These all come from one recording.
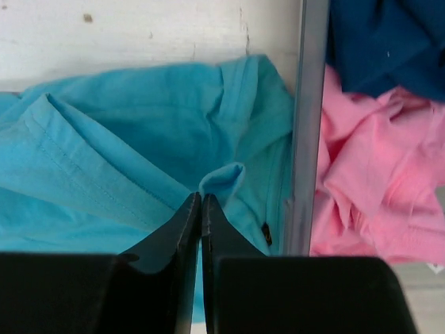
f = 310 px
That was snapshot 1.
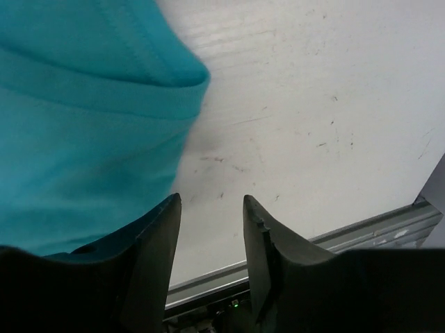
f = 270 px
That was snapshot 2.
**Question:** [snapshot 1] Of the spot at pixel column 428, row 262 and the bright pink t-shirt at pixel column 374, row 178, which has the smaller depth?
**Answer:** The bright pink t-shirt at pixel column 374, row 178

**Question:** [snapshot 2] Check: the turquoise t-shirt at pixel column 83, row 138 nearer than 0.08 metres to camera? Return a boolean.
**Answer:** False

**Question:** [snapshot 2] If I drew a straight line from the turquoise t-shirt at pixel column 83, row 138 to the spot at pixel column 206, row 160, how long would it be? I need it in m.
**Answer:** Approximately 0.072 metres

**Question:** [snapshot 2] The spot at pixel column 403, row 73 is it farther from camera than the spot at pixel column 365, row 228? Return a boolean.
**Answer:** False

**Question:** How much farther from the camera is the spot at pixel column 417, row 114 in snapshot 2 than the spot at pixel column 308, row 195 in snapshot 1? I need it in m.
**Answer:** 0.057 metres

